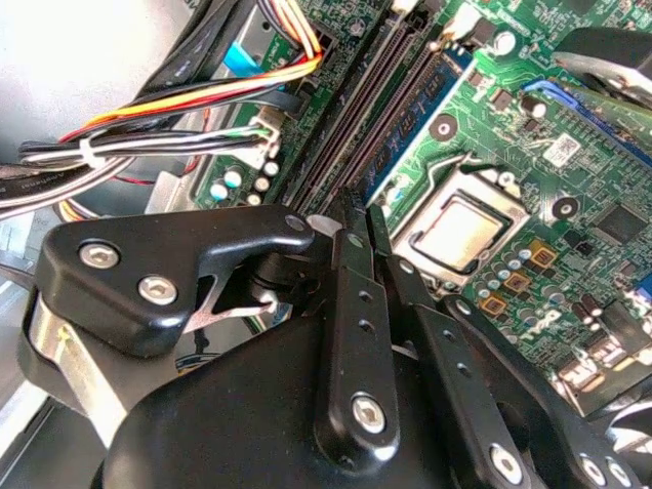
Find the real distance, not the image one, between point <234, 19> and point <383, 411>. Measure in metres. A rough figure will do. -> I get 0.11 metres.
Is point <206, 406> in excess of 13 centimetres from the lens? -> No.
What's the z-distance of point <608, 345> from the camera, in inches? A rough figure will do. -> It's about 9 inches away.
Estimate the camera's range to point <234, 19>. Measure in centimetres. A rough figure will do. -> Maybe 11 centimetres.
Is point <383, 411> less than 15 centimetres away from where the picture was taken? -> Yes.
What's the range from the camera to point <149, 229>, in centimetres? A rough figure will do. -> Maybe 9 centimetres.
